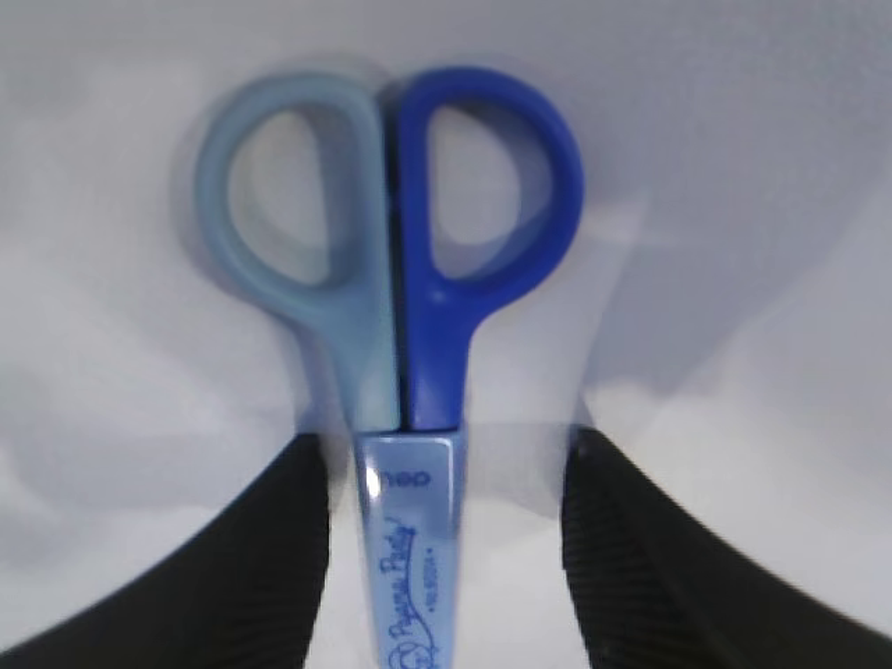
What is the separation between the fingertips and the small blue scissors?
3 cm
